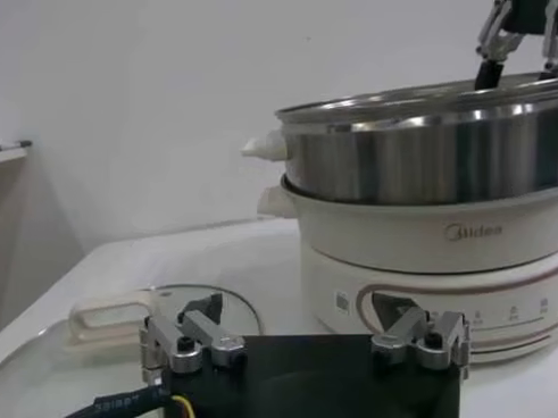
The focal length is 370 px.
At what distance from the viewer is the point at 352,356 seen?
0.515ft

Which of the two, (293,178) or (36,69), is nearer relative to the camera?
(293,178)

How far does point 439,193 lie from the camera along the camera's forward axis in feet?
0.849

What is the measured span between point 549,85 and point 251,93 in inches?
20.27

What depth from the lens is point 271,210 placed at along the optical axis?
1.286 feet

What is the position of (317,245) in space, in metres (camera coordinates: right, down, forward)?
(0.036, 0.035, 0.354)

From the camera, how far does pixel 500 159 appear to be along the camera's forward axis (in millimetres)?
248

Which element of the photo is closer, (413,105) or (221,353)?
(221,353)

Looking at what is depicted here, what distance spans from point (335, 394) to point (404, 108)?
18.9 cm

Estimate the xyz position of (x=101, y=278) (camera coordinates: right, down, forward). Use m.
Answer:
(-0.280, 0.110, 0.586)

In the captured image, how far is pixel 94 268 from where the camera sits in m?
0.632

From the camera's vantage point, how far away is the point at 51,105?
68.3 cm

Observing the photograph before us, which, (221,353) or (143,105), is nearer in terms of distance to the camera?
(221,353)

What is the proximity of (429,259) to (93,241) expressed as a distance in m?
0.690

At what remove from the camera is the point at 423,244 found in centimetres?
27.8

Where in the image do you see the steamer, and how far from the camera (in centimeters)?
(446,153), 25.0 centimeters

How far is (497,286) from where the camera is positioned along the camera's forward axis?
0.276 meters

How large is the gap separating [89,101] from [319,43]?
17.02 inches
